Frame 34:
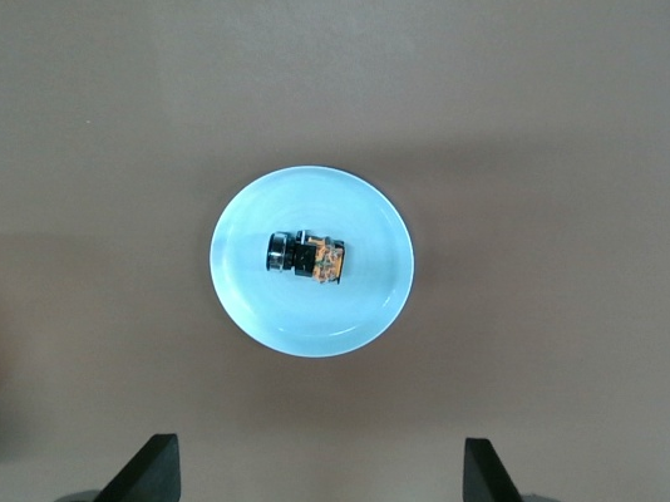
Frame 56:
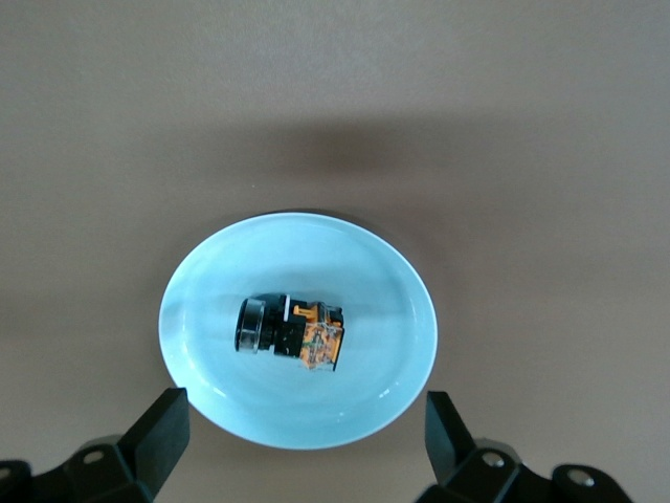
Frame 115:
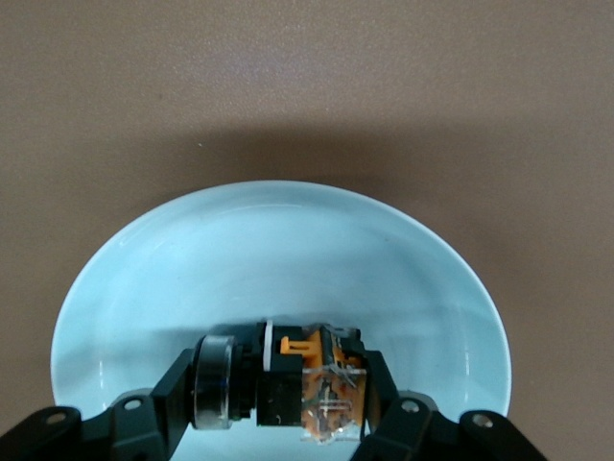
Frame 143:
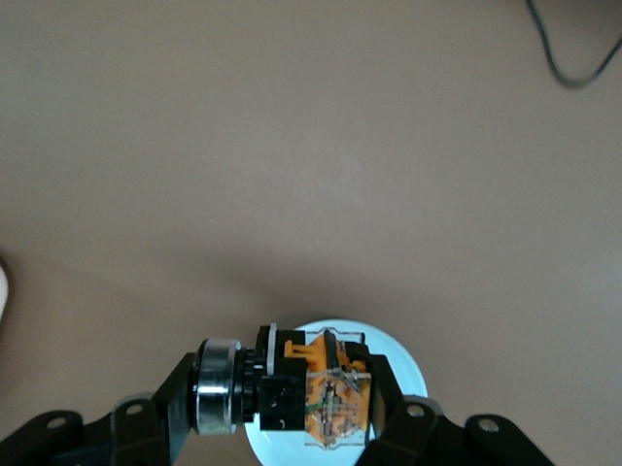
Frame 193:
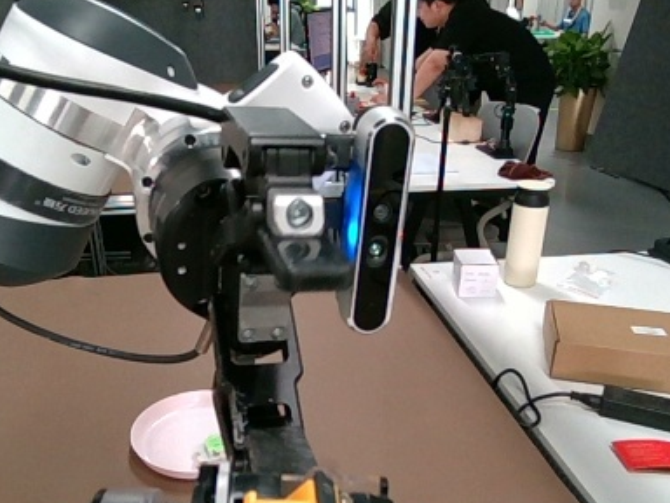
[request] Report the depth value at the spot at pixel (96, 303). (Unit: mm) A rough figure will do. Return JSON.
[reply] {"value_mm": 1276}
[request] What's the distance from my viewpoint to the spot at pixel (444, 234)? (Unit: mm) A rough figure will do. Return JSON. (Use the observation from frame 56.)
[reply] {"value_mm": 265}
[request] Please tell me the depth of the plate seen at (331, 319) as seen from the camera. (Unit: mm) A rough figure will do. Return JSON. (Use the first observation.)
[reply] {"value_mm": 479}
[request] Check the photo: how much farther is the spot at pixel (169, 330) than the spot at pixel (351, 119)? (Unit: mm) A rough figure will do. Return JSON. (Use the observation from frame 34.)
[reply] {"value_mm": 68}
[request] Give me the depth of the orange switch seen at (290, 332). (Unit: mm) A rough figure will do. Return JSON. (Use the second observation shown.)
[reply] {"value_mm": 255}
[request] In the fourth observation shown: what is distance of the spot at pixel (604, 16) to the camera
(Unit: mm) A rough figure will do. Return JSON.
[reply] {"value_mm": 383}
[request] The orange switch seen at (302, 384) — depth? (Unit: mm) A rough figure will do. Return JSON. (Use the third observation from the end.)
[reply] {"value_mm": 137}
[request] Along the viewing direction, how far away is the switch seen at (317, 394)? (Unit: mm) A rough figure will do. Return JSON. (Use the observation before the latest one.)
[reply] {"value_mm": 139}
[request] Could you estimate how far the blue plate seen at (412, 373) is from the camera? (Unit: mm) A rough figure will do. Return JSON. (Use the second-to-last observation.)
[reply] {"value_mm": 384}
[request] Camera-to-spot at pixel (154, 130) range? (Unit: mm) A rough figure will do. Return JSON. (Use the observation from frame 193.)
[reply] {"value_mm": 365}
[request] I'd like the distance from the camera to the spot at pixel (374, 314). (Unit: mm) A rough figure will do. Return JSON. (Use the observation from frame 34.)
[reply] {"value_mm": 468}
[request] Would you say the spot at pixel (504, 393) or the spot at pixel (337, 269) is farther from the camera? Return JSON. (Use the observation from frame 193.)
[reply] {"value": "spot at pixel (504, 393)"}
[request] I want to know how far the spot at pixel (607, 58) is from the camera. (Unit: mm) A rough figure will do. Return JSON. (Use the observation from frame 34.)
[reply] {"value_mm": 399}
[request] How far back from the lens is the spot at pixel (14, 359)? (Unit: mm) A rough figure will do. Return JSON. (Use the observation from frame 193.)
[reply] {"value_mm": 1070}
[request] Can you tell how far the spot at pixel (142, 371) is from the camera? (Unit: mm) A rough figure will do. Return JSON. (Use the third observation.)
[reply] {"value_mm": 164}
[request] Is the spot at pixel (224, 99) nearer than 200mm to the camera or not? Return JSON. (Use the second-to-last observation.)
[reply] {"value": false}
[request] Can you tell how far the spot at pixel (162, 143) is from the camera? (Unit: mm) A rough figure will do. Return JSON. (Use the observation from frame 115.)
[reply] {"value_mm": 140}
